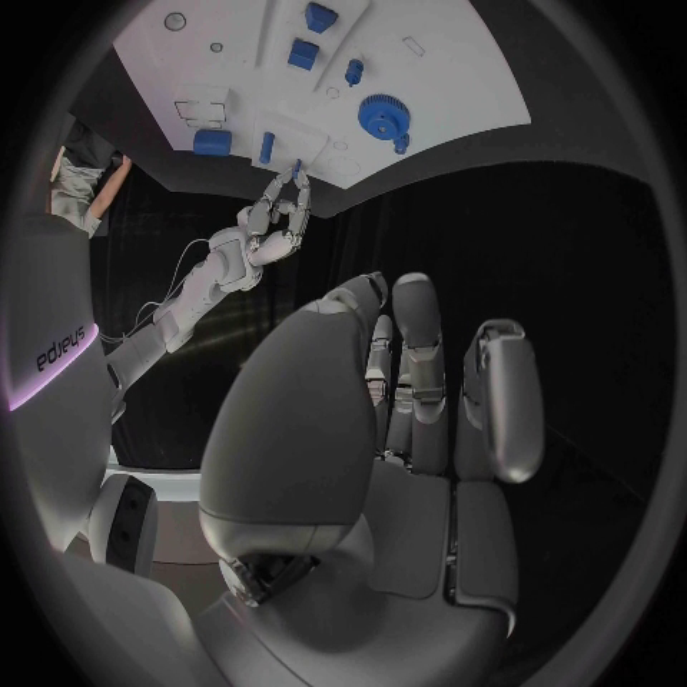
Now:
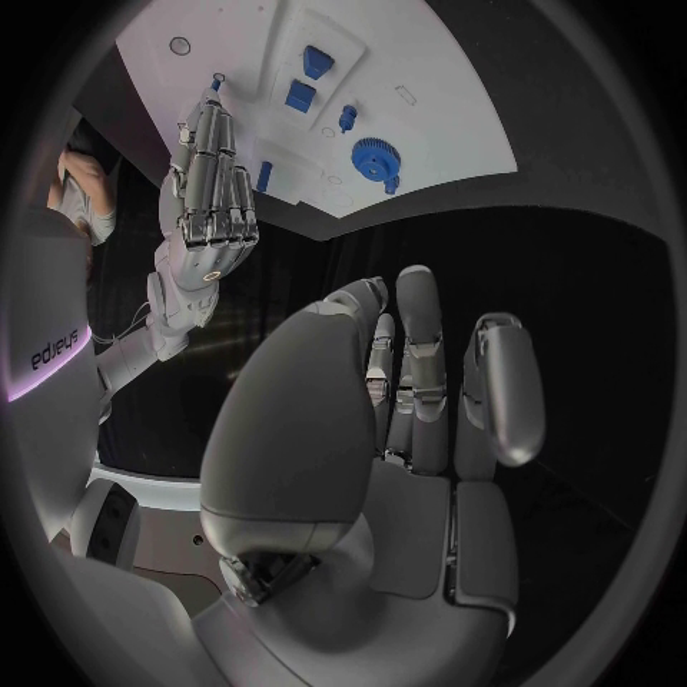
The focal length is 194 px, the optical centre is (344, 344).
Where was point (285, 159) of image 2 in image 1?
[288, 128]
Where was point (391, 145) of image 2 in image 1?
[400, 100]
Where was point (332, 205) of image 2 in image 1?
[338, 174]
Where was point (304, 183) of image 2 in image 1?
[308, 153]
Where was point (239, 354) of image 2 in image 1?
[250, 343]
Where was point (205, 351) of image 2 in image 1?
[216, 343]
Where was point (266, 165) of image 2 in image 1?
[269, 136]
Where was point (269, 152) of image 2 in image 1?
[271, 121]
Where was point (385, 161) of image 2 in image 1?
[394, 117]
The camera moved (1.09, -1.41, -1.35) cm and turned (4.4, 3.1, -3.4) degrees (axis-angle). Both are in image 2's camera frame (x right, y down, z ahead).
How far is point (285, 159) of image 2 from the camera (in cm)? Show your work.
In image 1: (288, 128)
Lens distortion: too large to triangulate
Estimated depth ~ 22.7 cm
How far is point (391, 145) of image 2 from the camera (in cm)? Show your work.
In image 1: (400, 100)
Lens distortion: too large to triangulate
Estimated depth ~ 17.0 cm
